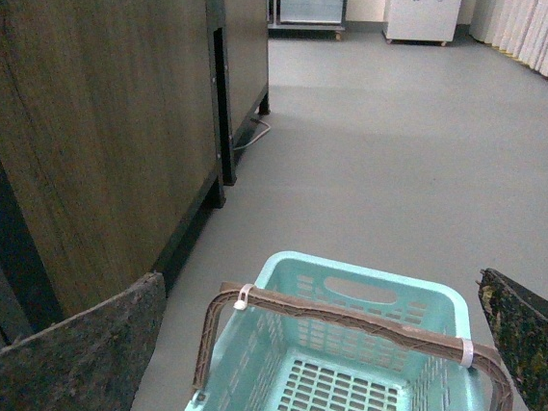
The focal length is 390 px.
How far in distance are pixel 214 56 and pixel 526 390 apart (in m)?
0.992

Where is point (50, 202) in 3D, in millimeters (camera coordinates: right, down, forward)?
(-250, -3, 431)

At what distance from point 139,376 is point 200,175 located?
85.2 cm

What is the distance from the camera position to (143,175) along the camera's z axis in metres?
0.637

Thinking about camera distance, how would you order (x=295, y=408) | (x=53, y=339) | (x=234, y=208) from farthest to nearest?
1. (x=234, y=208)
2. (x=295, y=408)
3. (x=53, y=339)

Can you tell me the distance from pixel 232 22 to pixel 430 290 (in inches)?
35.79

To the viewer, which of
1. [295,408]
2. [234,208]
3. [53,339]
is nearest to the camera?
[53,339]

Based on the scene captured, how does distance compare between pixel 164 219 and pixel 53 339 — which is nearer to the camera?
pixel 53 339

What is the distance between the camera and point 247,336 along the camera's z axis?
49.2 centimetres

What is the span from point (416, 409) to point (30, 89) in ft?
2.050

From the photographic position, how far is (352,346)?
62.3 centimetres

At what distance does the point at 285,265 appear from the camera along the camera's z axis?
58.5cm

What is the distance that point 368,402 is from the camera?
591 millimetres

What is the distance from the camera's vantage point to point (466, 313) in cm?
48.6

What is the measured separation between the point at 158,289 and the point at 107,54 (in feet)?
1.691

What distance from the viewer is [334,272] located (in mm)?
575

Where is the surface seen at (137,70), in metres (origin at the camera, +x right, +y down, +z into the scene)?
(-0.213, -0.210, 0.598)

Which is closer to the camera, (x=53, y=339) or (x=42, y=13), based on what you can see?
(x=53, y=339)

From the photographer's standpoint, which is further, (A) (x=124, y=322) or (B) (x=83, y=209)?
(B) (x=83, y=209)

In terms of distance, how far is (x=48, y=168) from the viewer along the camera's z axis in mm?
424

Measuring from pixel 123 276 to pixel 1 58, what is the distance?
34.5 centimetres

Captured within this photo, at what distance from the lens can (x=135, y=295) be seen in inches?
3.26

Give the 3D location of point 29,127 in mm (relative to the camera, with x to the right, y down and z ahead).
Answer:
(-250, -80, 392)
